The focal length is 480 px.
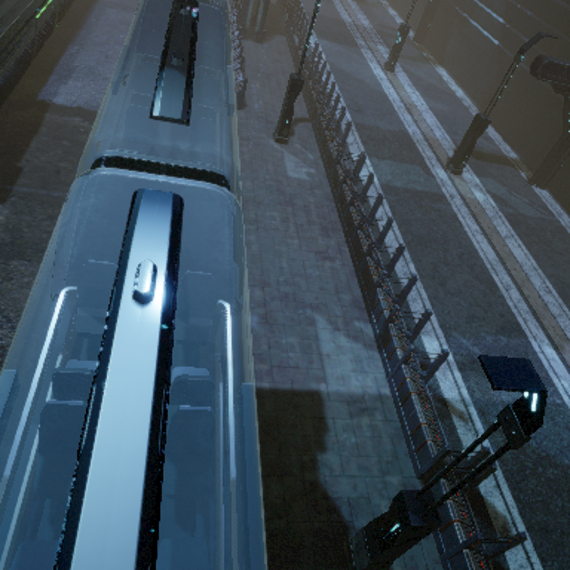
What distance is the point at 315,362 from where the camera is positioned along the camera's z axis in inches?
437

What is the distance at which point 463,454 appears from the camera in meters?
5.73

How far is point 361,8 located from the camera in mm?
37040

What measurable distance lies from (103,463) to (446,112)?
26212mm

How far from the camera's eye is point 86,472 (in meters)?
3.16

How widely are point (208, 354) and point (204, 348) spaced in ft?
0.50

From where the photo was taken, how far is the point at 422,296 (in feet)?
45.4

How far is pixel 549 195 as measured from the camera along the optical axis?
21033mm

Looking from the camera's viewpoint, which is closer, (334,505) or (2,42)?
(334,505)

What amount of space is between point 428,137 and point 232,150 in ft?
33.5

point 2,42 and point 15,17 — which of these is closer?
point 2,42

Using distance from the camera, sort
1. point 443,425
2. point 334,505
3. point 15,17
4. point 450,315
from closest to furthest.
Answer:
point 334,505
point 443,425
point 450,315
point 15,17

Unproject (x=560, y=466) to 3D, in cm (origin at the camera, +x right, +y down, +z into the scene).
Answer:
(618, 408, 1076)

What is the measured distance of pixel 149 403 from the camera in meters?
3.62

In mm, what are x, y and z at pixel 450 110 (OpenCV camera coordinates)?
(8830, -9333, 25582)

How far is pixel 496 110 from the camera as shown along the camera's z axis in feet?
83.5

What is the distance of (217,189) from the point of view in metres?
6.63

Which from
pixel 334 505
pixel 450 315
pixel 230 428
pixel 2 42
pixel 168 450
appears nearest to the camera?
pixel 168 450

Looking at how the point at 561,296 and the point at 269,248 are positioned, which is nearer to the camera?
the point at 269,248

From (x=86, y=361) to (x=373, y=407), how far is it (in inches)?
272

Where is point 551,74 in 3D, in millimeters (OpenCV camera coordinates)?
(9722, -7679, 17544)

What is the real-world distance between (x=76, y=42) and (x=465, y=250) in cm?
2026

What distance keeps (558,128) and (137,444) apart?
2355cm
